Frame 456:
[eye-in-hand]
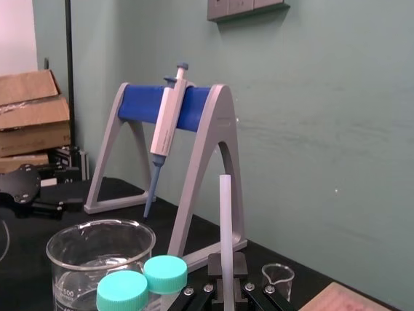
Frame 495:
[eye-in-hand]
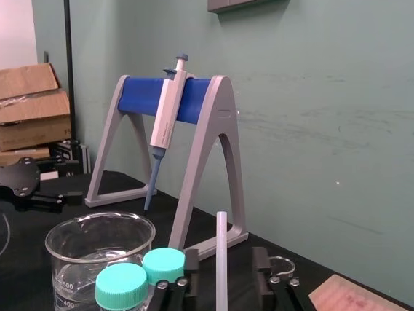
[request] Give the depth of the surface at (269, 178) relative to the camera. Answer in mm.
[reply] 794
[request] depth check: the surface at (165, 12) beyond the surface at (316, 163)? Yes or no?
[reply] yes
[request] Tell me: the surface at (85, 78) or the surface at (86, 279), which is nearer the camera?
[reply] surface at (86, 279)
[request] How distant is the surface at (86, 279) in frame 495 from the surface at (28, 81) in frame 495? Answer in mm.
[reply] 1728
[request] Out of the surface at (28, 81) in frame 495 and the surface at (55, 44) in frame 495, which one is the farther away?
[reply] surface at (55, 44) in frame 495
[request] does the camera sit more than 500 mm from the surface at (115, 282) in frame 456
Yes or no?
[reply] no
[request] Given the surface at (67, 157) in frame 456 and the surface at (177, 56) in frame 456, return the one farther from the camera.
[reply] surface at (67, 157) in frame 456
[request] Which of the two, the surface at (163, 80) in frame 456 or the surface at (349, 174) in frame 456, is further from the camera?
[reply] surface at (163, 80) in frame 456
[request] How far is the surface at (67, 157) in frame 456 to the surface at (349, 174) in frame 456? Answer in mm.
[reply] 1476
